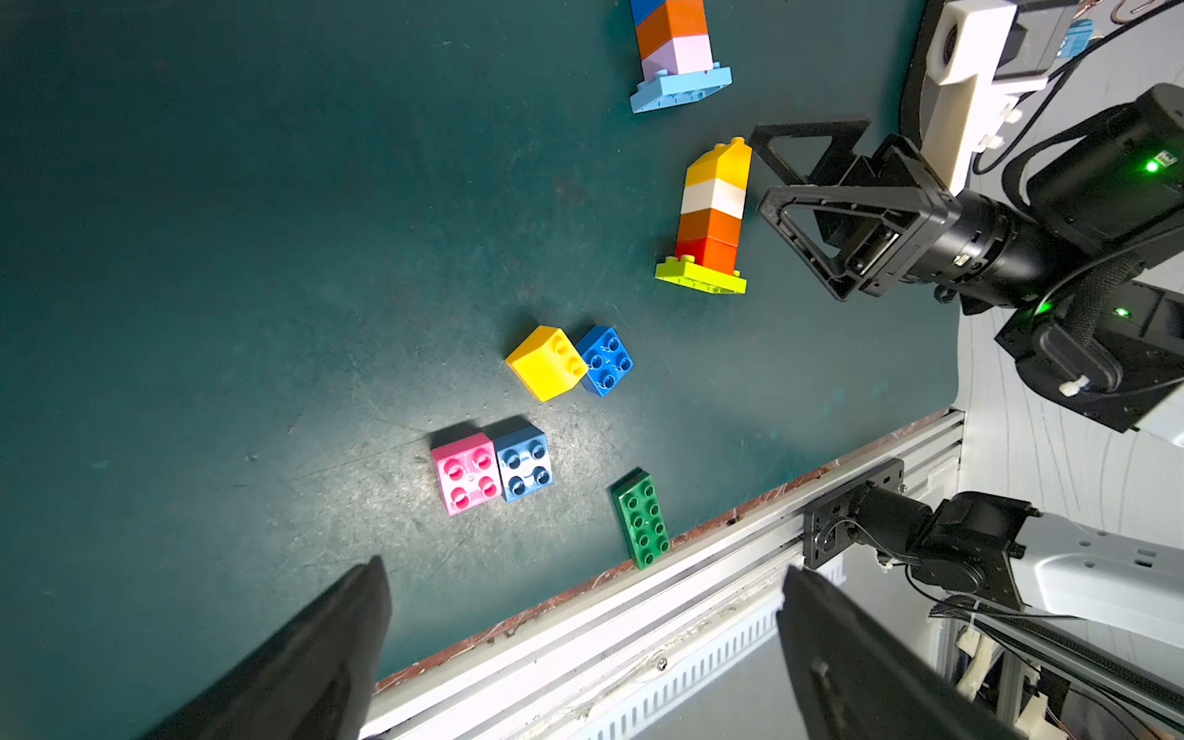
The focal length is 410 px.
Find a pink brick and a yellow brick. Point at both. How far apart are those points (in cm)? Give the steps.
Pink brick: at (466, 464), depth ≈ 22.9 cm
Yellow brick: at (544, 361), depth ≈ 23.7 cm
Offset in the image plane ≈ 6.8 cm
Depth offset = 23.7 − 22.9 = 0.8 cm
Straight-line distance = √(offset in the image plane² + depth offset²) = √(6.8² + 0.8²) = 6.8 cm
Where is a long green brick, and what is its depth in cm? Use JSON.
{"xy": [635, 497], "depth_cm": 30.5}
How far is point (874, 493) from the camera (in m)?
0.450
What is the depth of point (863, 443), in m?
0.480
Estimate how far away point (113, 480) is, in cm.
17.0
